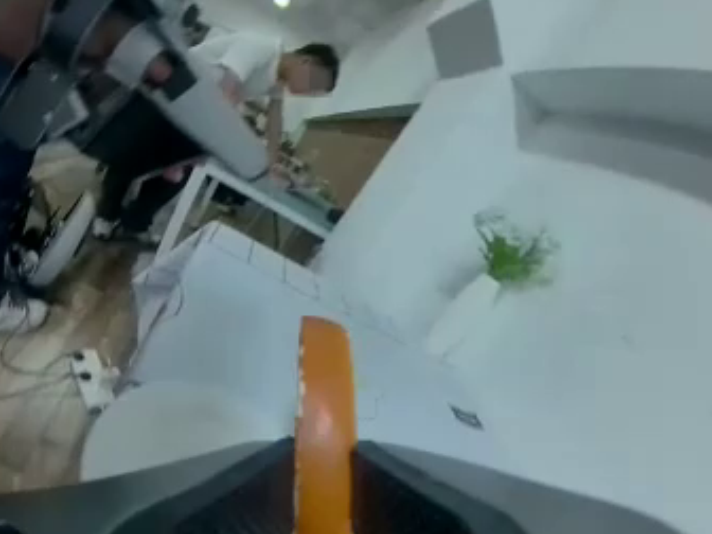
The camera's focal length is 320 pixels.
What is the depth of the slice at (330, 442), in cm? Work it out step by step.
Actual size ≈ 2.2 cm
Edges: (295, 442), (357, 442)
Size in the image = 357 - 295 = 62 px
Depth = focal length × actual size / size in the image = 320 × 2.2 / 62 = 11.4 cm
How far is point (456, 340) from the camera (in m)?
0.700
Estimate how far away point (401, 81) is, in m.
1.729
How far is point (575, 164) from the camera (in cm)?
64.0
